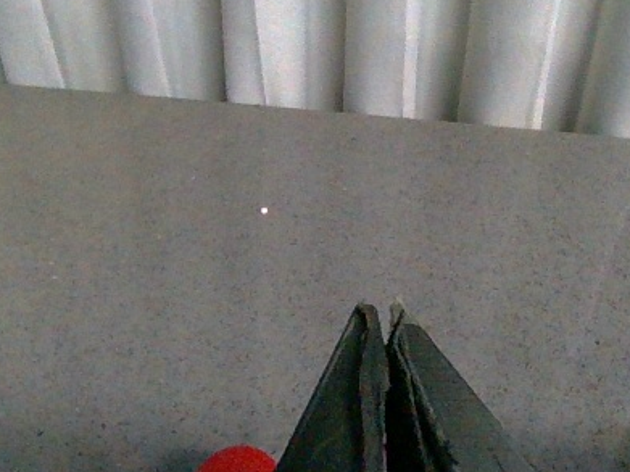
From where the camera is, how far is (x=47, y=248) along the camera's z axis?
1.689ft

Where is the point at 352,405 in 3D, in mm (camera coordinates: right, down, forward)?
(4, 20, 77)

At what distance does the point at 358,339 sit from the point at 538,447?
31.8 centimetres

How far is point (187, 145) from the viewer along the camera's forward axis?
662mm

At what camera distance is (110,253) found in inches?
20.07

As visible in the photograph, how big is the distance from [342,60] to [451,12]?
13.0 centimetres

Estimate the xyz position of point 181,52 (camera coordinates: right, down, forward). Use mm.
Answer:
(-152, -209, 720)

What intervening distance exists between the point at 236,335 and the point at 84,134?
1.170 feet

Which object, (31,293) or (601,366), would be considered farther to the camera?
(31,293)

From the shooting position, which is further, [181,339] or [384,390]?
[181,339]

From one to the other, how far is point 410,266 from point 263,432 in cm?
18.4

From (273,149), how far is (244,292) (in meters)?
0.227

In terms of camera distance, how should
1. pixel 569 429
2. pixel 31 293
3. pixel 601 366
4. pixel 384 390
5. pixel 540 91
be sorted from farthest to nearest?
pixel 540 91, pixel 31 293, pixel 601 366, pixel 569 429, pixel 384 390

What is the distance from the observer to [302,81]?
72.5 centimetres

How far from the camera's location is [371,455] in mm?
71

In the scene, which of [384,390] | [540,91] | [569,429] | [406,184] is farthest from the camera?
[540,91]

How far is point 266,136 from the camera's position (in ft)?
2.239

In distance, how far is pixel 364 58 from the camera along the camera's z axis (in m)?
0.678

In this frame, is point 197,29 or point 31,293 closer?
point 31,293

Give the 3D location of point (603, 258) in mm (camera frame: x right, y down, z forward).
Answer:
(229, 18, 509)

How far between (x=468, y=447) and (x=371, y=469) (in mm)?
11

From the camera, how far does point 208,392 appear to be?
39.7cm

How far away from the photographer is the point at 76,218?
55.0 cm
